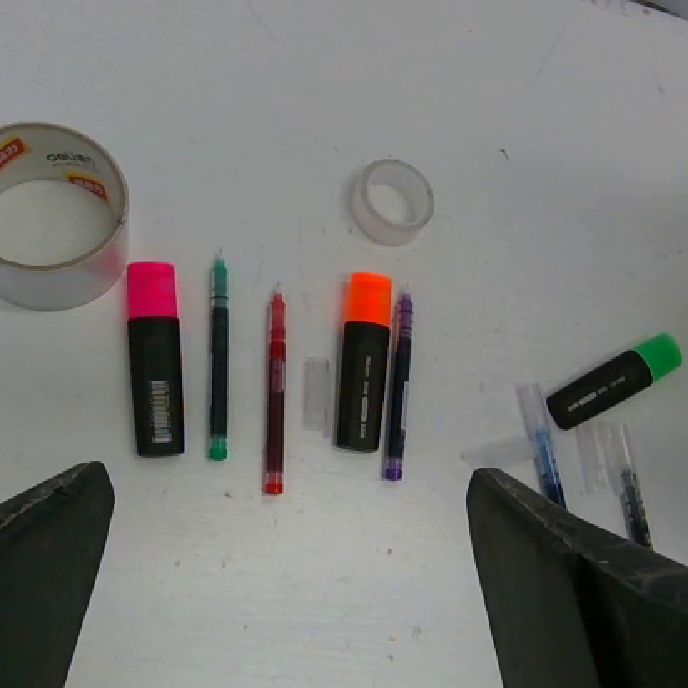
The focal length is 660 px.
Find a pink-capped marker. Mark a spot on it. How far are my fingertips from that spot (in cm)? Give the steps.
Where the fingertips would meet: at (286, 481), depth ≈ 14.9 cm
Pink-capped marker: at (152, 326), depth ≈ 34.3 cm
Forward = object depth - fingertip depth = 34.3 - 14.9 = 19.4 cm
Right of the fingertips ≈ -7.7 cm
Down from the fingertips ≈ -5.9 cm
Total distance = √(forward² + right² + down²) = √(19.4² + (-7.7)² + (-5.9)²) = 21.7 cm
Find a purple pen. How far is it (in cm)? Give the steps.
Location: (406, 309)
Edge pixels: (392, 480), (408, 292)
Apparent size = √((408 - 392)² + (480 - 292)²) = 189 px
Physical size ≈ 11.6 cm
Distance = focal length · physical size / apparent size = 660 · 11.6 / 189 = 40.5 cm
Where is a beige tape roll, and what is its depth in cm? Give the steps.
Location: (5, 157)
Edge pixels: (37, 122), (37, 308)
Apparent size = 308 - 122 = 186 px
Physical size ≈ 9.3 cm
Distance = focal length · physical size / apparent size = 660 · 9.3 / 186 = 33.0 cm
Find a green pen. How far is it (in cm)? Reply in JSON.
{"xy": [219, 276], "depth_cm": 37.2}
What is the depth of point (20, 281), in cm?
31.6
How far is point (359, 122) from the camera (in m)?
0.433
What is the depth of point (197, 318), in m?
0.368
